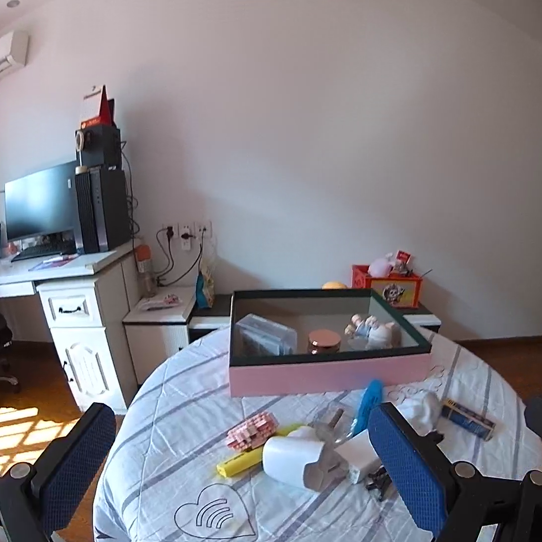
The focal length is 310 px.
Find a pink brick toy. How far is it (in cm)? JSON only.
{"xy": [258, 427], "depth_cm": 27.2}
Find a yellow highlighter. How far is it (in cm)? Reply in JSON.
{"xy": [239, 463], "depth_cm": 26.5}
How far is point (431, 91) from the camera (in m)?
1.096
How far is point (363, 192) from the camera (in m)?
1.375
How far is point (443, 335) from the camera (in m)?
1.660
